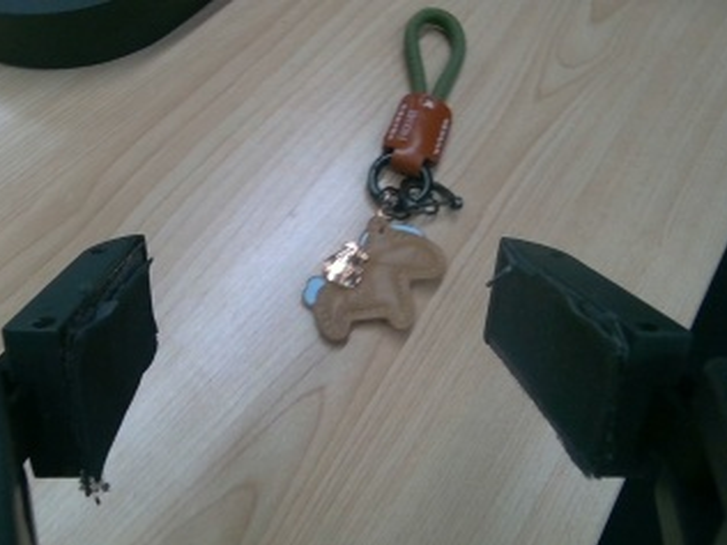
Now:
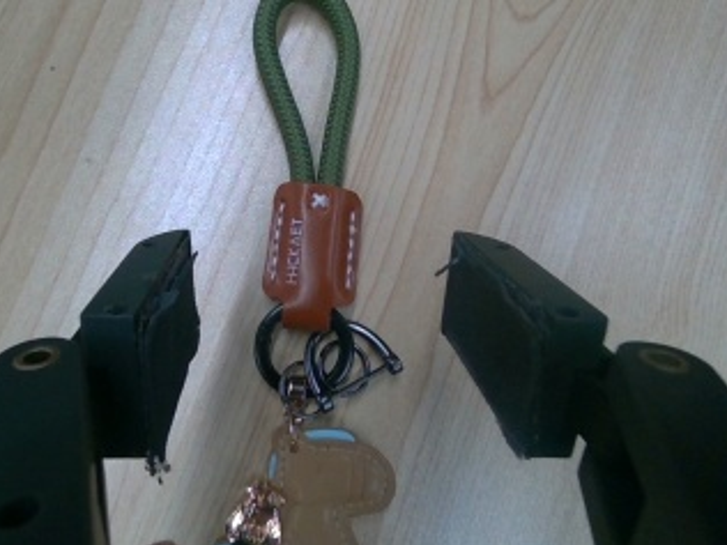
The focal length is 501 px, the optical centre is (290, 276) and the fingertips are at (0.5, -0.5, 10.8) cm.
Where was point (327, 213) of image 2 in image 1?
[431, 112]
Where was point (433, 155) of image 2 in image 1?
[499, 116]
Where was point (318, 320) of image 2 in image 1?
[414, 166]
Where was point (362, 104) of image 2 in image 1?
[462, 77]
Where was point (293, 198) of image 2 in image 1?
[412, 100]
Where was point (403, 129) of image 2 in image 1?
[483, 99]
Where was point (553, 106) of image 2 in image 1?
[580, 111]
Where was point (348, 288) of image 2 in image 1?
[436, 153]
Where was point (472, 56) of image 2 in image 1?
[533, 75]
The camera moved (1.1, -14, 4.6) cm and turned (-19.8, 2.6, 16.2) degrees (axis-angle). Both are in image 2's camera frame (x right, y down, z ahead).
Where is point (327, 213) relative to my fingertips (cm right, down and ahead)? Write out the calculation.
Same point in image 1: (431, 112)
Lens distortion: small
Without the rotation = (431, 112) rotated by (19.8, -2.6, -16.2) degrees = (345, -149)
Shift in y = -149 - 213 = -362 px
Pixels from centre = -149 - 276 = -425 px
Depth = (focal length * move down - pixels from centre * move ahead) / shift = (501 * (-14) - (-425) * 4.6) / (-362) = (-7014 - (-1955)) / (-362) = -5059 / (-362) = 14.0 cm
Right of the camera = (x - centre x) * depth / focal length = (327 - 290) * 14.0 / 501 = 1.0 cm
Down from the camera = (y - centre y) * depth / focal length = (213 - 276) * 14.0 / 501 = -1.8 cm
From the fingertips = (right, down, depth) - fingertips = (1.0, -1.8, 14.0) - (0.5, -0.5, 10.8) = (0.5, -1.3, 3.2) cm
Between the fingers? no
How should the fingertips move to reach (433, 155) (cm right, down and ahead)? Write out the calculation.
Same point in image 1: (499, 116)
Lens distortion: small
Without the rotation = (499, 116) rotated by (19.8, -2.6, -16.2) degrees = (425, -167)
Shift in y = -167 - 155 = -322 px
Pixels from centre = -167 - 276 = -443 px
Depth = (focal length * move down - pixels from centre * move ahead) / shift = (501 * (-14) - (-443) * 4.6) / (-322) = (-7014 - (-2037.8)) / (-322) = -4976.2 / (-322) = 15.5 cm
Right of the camera = (x - centre x) * depth / focal length = (433 - 290) * 15.5 / 501 = 4.4 cm
Down from the camera = (y - centre y) * depth / focal length = (155 - 276) * 15.5 / 501 = -3.7 cm
From the fingertips = (right, down, depth) - fingertips = (4.4, -3.7, 15.5) - (0.5, -0.5, 10.8) = (3.9, -3.2, 4.7) cm
Between the fingers? no
